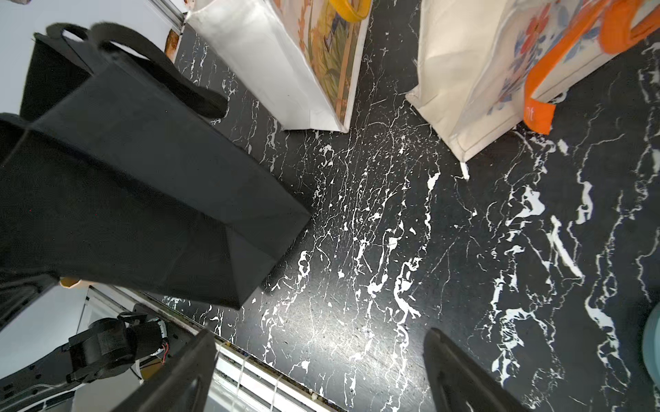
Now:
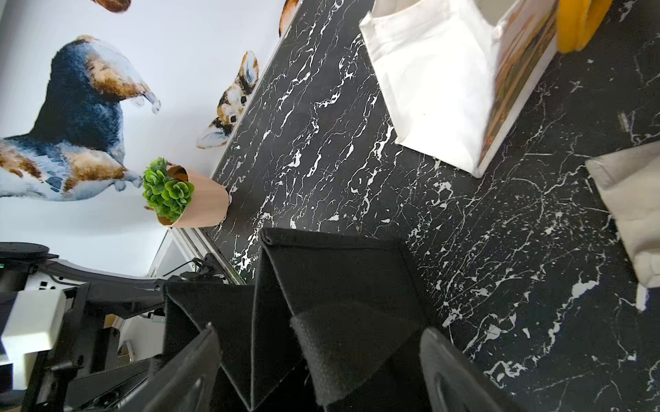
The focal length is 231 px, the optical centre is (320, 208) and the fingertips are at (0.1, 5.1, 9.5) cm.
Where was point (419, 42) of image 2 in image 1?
[245, 30]
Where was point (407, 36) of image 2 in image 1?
[231, 25]
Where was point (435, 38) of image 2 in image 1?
[254, 24]
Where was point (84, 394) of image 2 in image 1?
out of view
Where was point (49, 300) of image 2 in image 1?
out of view
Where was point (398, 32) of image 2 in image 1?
[220, 22]
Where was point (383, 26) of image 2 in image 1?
[205, 18]
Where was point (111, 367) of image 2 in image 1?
out of view
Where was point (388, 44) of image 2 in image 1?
[220, 34]
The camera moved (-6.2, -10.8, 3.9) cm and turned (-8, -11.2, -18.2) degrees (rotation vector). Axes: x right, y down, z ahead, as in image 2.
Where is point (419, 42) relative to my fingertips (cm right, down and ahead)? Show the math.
Same point in image 1: (245, 30)
Lens distortion: small, but non-square pixels can throw off triangulation
Estimated depth: about 20.6 cm
Right of the camera: about 8.9 cm
Down from the camera: about -13.9 cm
From the fingertips = (right, down, depth) - fingertips = (8.9, -13.9, 20.6) - (0.1, 5.1, 9.5) = (8.8, -19.0, 11.1) cm
Is that point where the fingertips would close? no
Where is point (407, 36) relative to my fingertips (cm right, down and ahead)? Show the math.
Same point in image 1: (231, 25)
Lens distortion: small, but non-square pixels can throw off triangulation
Estimated depth: about 20.6 cm
Right of the camera: about 7.8 cm
Down from the camera: about -14.3 cm
From the fingertips = (right, down, depth) - fingertips = (7.8, -14.3, 20.6) - (0.1, 5.1, 9.5) = (7.7, -19.4, 11.1) cm
Is that point where the fingertips would close? no
